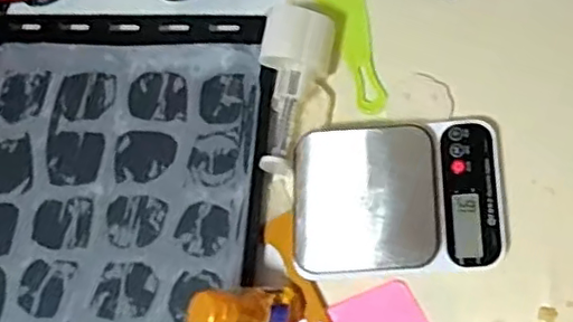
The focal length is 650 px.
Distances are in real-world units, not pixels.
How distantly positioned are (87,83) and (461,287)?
1.336 ft

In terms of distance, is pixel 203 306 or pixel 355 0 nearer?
pixel 203 306

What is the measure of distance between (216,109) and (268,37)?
97mm

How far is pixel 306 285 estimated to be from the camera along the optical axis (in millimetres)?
583

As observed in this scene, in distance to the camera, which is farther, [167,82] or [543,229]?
[167,82]

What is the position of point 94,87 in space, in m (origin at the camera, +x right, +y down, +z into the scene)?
(-0.179, -0.073, 0.679)

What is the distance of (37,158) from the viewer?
675 millimetres

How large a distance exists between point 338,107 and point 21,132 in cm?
30.3

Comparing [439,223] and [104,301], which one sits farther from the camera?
[104,301]

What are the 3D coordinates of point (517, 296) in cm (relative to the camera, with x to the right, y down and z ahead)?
(19.6, 11.6, 53.6)

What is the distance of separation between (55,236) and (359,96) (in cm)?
30.2

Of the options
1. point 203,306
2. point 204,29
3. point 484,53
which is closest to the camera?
point 203,306

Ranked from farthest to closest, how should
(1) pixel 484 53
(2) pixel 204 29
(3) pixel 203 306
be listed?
(2) pixel 204 29 → (1) pixel 484 53 → (3) pixel 203 306

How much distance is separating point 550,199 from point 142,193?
370mm

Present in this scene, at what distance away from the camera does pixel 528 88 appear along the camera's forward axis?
22.66 inches

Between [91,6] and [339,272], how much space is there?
385 mm

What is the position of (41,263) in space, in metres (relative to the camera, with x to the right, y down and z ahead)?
(-0.209, 0.088, 0.651)

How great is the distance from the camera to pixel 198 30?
2.129 feet

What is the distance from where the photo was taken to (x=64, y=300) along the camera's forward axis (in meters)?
0.640

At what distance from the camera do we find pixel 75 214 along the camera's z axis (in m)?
0.654

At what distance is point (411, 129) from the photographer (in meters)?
0.556

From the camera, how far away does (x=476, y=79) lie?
0.583m

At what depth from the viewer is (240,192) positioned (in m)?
0.617
